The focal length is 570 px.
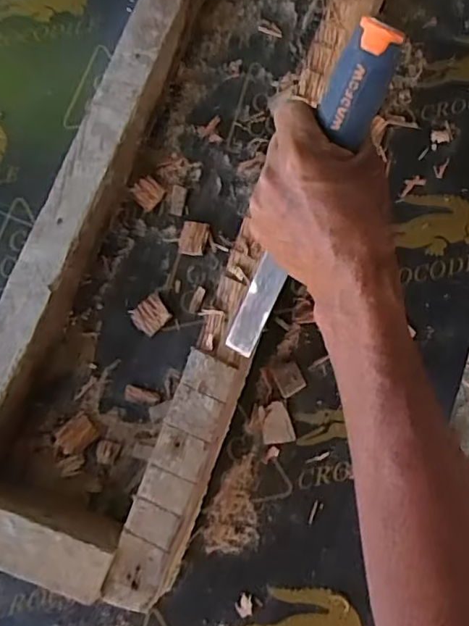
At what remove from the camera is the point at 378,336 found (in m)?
0.319

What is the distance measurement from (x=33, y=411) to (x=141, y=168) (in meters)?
0.224

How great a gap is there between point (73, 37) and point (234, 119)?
0.189 m

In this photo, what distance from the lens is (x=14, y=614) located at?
0.524 m

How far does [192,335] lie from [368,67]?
28.5 centimetres

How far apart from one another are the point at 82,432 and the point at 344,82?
35.4cm

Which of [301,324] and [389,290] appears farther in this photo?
[301,324]

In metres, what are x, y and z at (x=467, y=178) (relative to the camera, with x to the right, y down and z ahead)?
(0.211, -0.122, 0.477)

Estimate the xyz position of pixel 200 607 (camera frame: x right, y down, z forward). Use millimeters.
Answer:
(-21, 227, 496)

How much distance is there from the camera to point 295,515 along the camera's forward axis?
486 mm

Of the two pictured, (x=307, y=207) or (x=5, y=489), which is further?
(x=5, y=489)

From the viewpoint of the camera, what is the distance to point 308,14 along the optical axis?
1.670ft

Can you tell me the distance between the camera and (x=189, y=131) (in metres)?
0.521

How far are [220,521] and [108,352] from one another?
167 millimetres

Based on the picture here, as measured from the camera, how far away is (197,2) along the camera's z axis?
1.680 ft

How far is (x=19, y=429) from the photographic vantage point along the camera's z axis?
512 millimetres

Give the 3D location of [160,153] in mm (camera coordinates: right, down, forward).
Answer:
(-65, -148, 524)

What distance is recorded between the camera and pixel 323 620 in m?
0.476

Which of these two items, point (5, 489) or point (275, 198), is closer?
point (275, 198)

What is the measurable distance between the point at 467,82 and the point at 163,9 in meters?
0.288

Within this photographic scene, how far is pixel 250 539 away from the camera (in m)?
0.491
